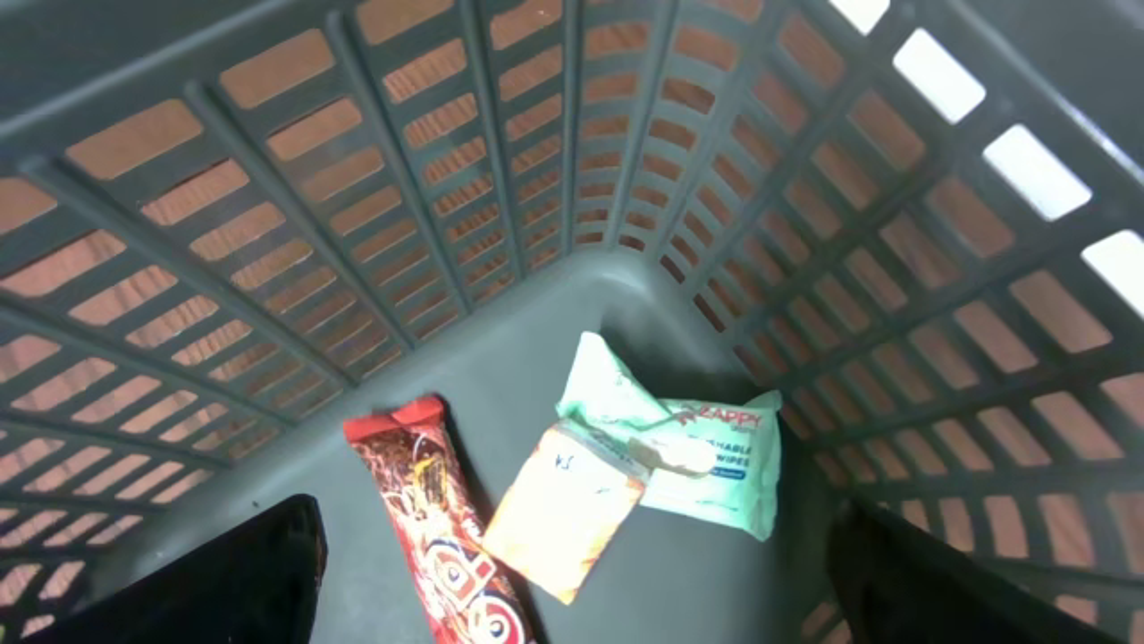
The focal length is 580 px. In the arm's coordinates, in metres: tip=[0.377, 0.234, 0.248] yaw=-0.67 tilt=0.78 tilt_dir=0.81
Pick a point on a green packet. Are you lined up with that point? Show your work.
Green packet: at (728, 498)
Going straight down, the gripper lands at: (538, 520)
Gap right in the image ~ 0.095 m
Gap up in the image ~ 0.012 m
Image right, in the arm's axes = (cos(yaw), sin(yaw)) = (cos(-0.67), sin(-0.67)) = (0.784, -0.621)
Image up, in the arm's axes = (-sin(yaw), cos(yaw)) = (0.621, 0.784)
Move = gap right * image right + gap up * image up = 0.095 * (0.784, -0.621) + 0.012 * (0.621, 0.784) = (0.082, -0.050) m
New position = tip + move = (0.377, 0.234) + (0.082, -0.050) = (0.459, 0.184) m
Length of the move = sqrt(0.082**2 + (-0.050)**2) = 0.096 m
Lined up (within 0.02 m)? 0.096 >= 0.02, so no
